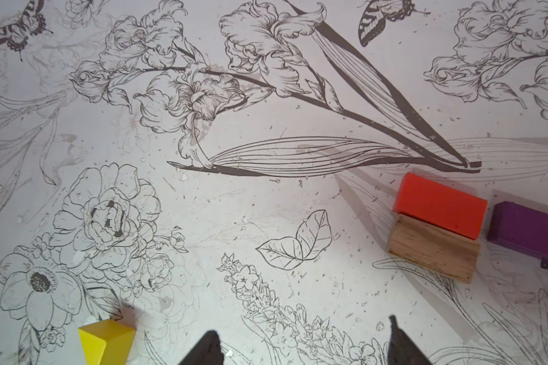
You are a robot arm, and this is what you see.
Input: Quick check: width of the red block seen at (x=427, y=200)? A rough figure will do.
Output: 1 inch
Input: How wide is the plain-wood block seen at (x=432, y=247), so I know how far to open the claw? A rough figure will do.
Output: 1 inch
